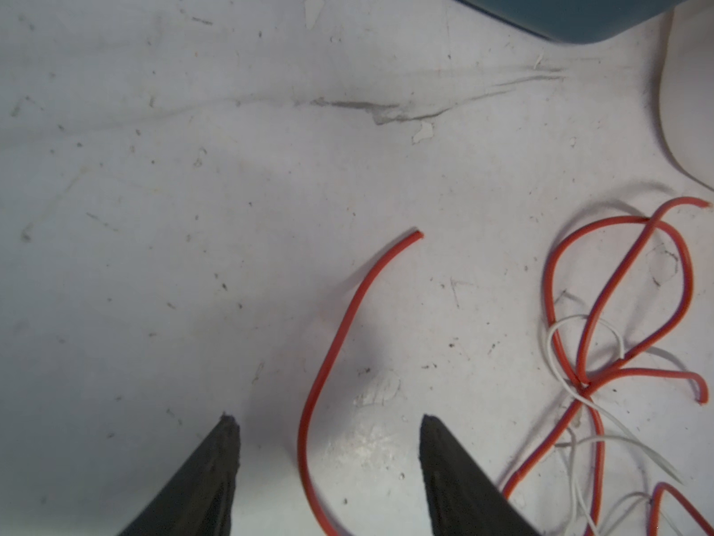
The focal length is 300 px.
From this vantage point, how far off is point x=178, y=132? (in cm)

8.9 cm.

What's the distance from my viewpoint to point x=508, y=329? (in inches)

5.4 in.

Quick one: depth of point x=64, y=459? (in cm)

8.3 cm.

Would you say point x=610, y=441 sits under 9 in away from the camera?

Yes.

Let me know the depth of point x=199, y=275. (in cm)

9.3 cm.

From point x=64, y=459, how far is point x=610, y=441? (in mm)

228 mm.

